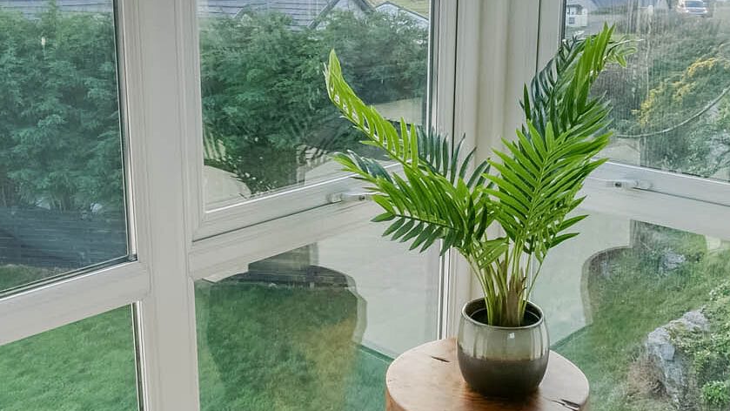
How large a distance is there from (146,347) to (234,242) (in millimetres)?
279

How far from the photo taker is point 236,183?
1652 millimetres

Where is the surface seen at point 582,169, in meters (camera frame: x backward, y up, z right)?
(-1.59, 0.08, 0.45)

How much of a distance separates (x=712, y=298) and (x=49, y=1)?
164 centimetres

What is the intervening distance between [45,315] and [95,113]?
0.37 meters

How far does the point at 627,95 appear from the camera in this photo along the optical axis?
193cm

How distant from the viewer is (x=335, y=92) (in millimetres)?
1593

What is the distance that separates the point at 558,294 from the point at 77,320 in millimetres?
1342

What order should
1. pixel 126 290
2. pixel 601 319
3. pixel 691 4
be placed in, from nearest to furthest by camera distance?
pixel 126 290
pixel 691 4
pixel 601 319

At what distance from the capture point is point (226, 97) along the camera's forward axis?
1.59m

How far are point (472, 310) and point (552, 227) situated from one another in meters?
0.29

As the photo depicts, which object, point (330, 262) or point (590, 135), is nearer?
point (590, 135)

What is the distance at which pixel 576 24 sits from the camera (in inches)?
78.3

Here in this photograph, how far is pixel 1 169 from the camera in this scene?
1.28 m

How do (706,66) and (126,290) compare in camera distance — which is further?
(706,66)

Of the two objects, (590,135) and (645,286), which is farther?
(645,286)

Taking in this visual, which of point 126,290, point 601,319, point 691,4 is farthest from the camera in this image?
point 601,319

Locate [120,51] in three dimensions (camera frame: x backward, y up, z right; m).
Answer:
(-1.37, 0.28, -0.45)

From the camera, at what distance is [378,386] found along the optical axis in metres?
2.19

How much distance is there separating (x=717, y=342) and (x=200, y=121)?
1372mm

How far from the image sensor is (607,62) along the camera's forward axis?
1.74 meters

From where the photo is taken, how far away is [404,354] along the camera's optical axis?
1968 mm

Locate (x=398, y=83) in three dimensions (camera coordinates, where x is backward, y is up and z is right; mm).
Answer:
(-1969, 323, 86)
